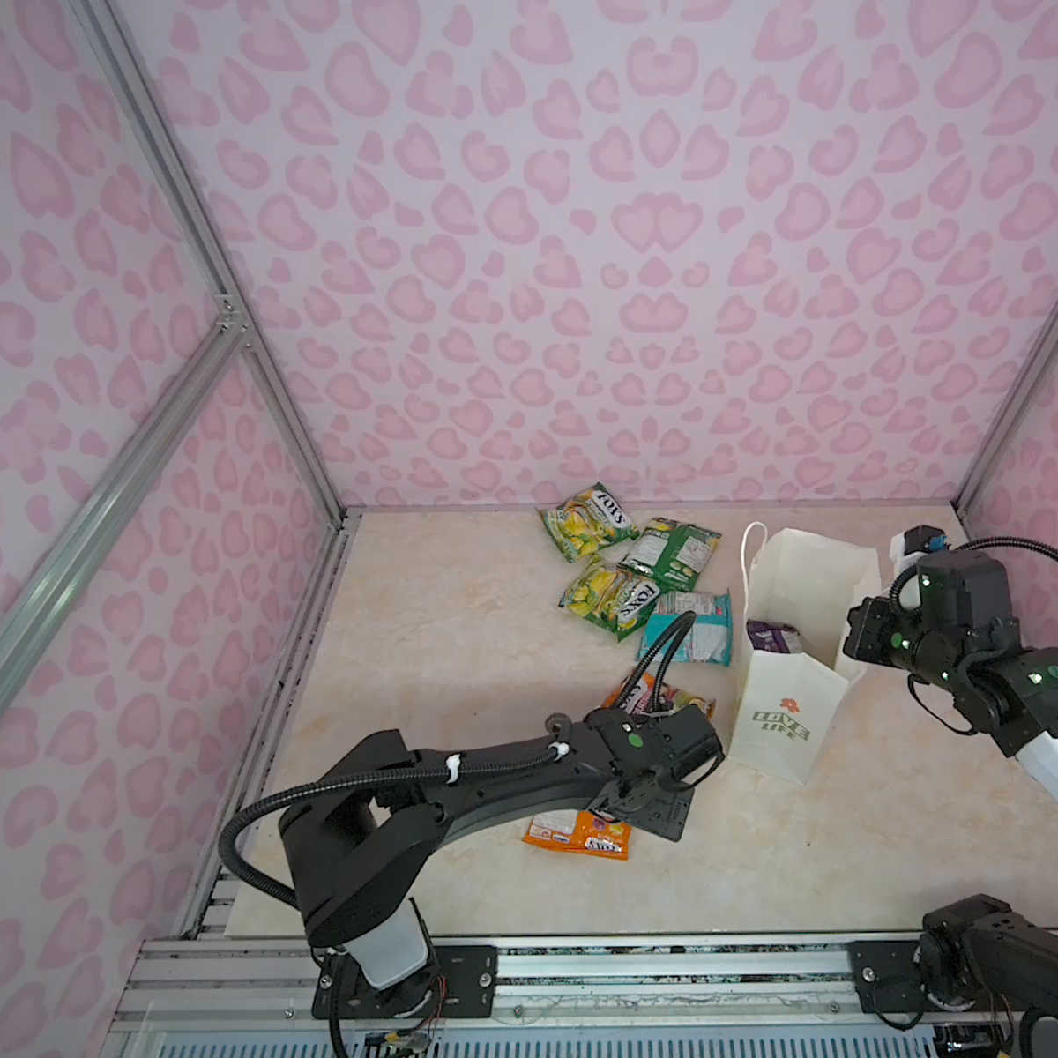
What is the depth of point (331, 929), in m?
0.444
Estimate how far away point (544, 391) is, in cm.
108.1
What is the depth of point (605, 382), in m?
1.069
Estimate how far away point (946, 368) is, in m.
1.058
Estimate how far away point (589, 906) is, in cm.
80.7
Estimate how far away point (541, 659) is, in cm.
102.4
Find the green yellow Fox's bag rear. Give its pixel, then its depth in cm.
(609, 596), 105.3 cm
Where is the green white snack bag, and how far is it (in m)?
(678, 556), 1.120 m
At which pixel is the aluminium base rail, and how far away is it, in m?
(556, 995), 0.737 m
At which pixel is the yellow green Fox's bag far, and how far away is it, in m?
(589, 521), 1.168 m
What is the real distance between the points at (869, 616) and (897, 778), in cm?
36.6
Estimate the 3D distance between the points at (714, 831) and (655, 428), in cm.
64.9
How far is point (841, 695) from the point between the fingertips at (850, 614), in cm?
10.4
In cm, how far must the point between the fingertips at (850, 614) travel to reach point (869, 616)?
10.9
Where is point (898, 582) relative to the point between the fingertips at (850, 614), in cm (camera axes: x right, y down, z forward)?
0.0, -4.1, -13.2
